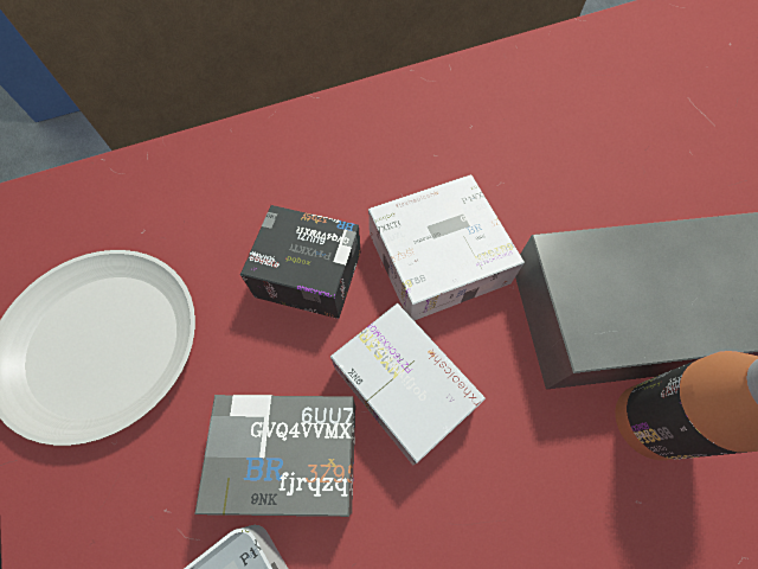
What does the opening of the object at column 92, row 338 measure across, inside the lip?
12.9 centimeters.

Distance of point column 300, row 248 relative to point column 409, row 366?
10.7 centimeters.

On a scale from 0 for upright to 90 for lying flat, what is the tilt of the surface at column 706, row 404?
25 deg.

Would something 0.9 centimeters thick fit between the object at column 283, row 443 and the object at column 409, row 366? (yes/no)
No.

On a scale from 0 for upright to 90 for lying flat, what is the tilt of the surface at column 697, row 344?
90 deg.

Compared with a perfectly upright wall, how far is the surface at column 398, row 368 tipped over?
90 deg.

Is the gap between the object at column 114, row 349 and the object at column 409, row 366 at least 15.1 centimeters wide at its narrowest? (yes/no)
No.

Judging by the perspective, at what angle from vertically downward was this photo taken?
25 deg.

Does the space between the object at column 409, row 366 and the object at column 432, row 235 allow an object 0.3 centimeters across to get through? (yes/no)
Yes.

